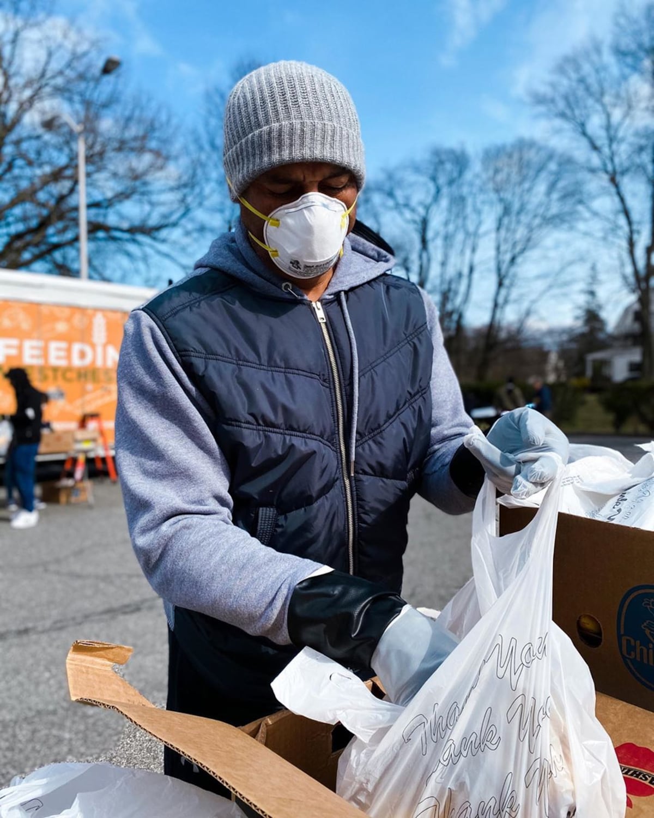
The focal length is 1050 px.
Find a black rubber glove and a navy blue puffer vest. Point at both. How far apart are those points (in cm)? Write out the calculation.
Black rubber glove: at (368, 631), depth ≈ 118.1 cm
Navy blue puffer vest: at (302, 416), depth ≈ 141.0 cm
Gap across the image ≈ 25.3 cm
Depth gap = 141.0 - 118.1 = 22.9 cm
Total distance = sqrt(gap across the image^2 + depth gap^2) = sqrt(25.3^2 + 22.9^2) = 34.1 cm
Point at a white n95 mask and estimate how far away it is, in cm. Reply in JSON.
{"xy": [305, 234], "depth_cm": 147.0}
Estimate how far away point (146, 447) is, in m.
1.349
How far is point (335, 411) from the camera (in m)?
1.451
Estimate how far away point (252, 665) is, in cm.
142.2
